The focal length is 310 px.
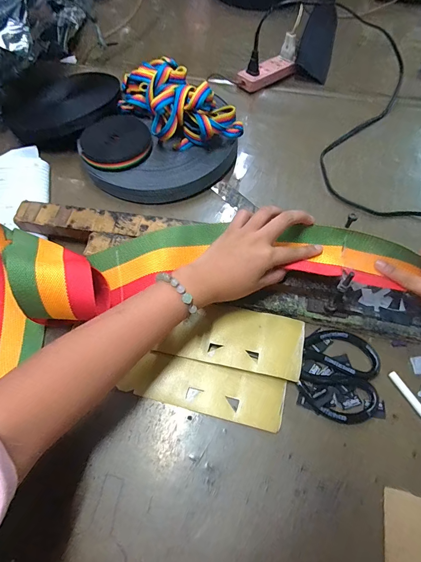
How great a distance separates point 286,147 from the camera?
0.558 meters

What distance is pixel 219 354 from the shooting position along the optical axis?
36.9 centimetres

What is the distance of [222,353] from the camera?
14.53 inches

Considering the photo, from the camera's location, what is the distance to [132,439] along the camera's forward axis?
13.30 inches

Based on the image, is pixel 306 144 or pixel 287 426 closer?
pixel 287 426

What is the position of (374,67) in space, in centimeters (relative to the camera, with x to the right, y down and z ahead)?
(44.1, -56.8, 85.2)

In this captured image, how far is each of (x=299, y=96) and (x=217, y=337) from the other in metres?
0.540

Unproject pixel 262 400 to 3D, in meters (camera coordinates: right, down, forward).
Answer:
(0.060, 0.137, 0.349)

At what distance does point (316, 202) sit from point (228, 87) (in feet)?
1.101

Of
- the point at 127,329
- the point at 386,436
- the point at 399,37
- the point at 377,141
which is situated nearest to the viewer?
the point at 127,329

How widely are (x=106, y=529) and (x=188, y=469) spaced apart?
0.095 meters

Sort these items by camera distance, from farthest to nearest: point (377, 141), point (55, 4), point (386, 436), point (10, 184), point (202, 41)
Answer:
point (202, 41) → point (55, 4) → point (377, 141) → point (10, 184) → point (386, 436)

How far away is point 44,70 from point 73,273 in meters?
0.564

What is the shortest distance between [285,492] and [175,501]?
0.114 metres

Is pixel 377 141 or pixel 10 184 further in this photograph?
pixel 377 141

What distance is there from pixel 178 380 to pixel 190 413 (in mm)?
40

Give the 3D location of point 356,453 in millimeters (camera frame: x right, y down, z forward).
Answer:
(159, 188, 327)

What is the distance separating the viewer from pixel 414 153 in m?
0.541

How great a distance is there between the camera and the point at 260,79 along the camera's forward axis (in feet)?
2.019

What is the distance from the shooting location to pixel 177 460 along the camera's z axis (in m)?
0.328

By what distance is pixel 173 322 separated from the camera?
12.13 inches

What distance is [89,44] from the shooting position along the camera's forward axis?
0.671m
